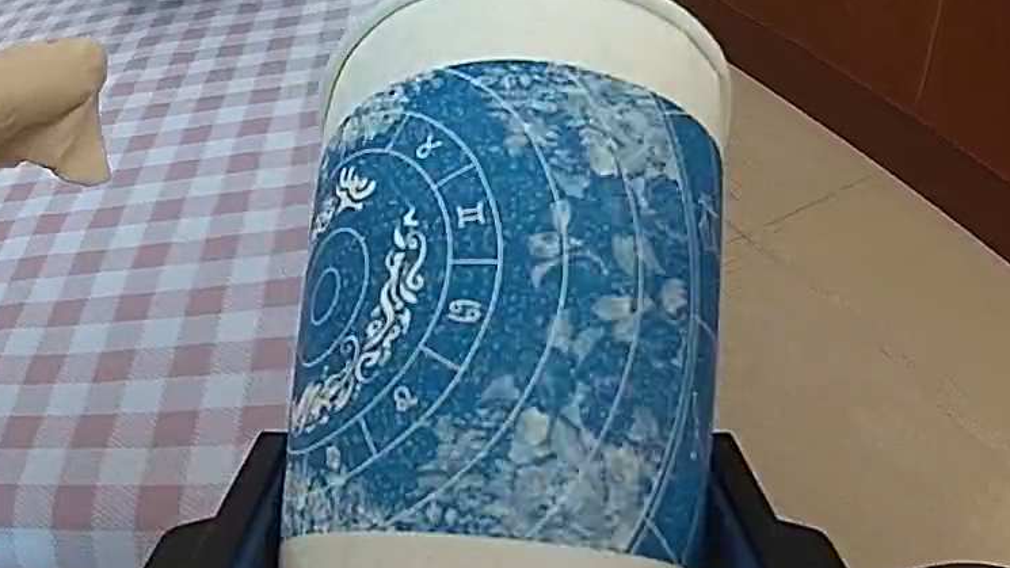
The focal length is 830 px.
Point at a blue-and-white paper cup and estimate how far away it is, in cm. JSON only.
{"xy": [515, 246], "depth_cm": 8.8}
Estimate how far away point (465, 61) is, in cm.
10.0
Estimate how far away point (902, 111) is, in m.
1.002
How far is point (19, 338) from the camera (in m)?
0.274
